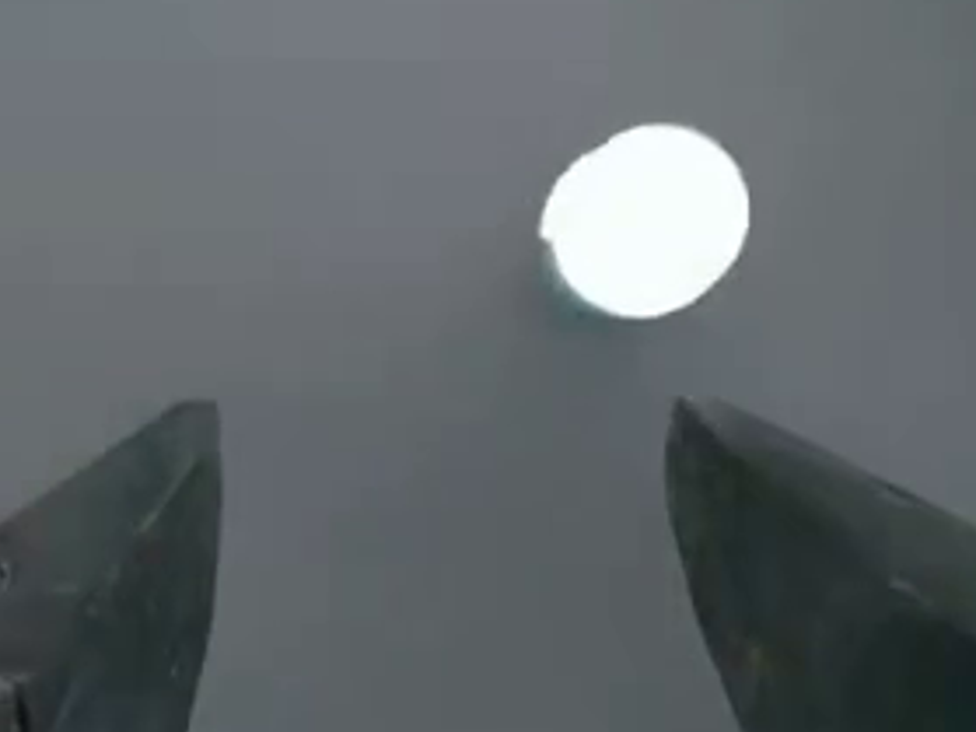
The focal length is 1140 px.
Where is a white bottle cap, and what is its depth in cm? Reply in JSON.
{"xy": [645, 222], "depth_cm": 17.4}
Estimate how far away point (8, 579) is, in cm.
6.8
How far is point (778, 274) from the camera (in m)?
0.228
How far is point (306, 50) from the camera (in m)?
0.244
